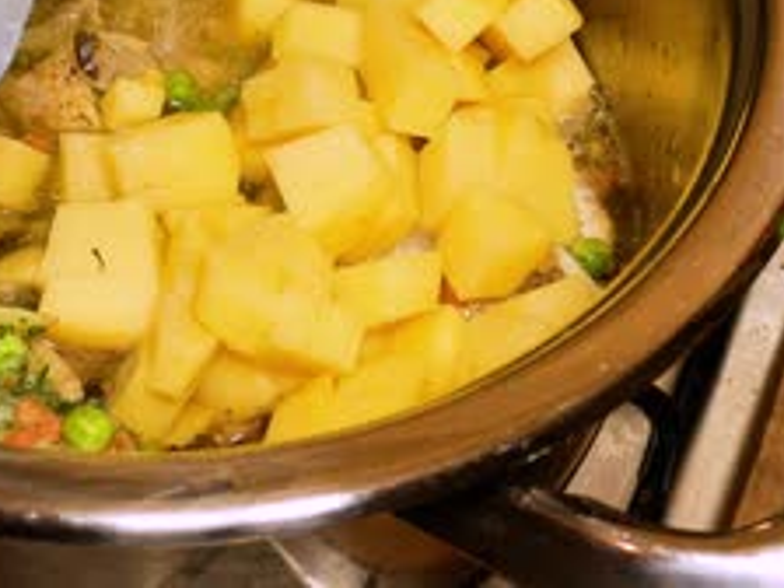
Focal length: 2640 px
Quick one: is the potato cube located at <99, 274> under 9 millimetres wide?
no

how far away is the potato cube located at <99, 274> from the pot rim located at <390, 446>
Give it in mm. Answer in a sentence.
The Euclidean distance from the pot rim located at <390, 446> to the potato cube located at <99, 274> measures 98 millimetres.

